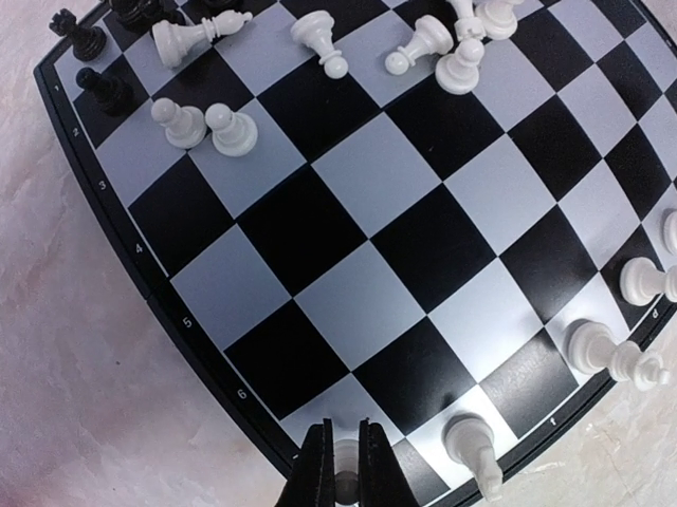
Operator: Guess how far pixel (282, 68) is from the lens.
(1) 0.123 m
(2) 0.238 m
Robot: (1)
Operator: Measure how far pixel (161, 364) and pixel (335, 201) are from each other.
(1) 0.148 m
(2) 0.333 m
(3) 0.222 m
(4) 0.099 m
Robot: (4)
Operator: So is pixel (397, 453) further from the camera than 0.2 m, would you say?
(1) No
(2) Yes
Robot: (1)
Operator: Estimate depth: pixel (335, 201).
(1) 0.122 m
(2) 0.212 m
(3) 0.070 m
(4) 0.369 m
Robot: (1)
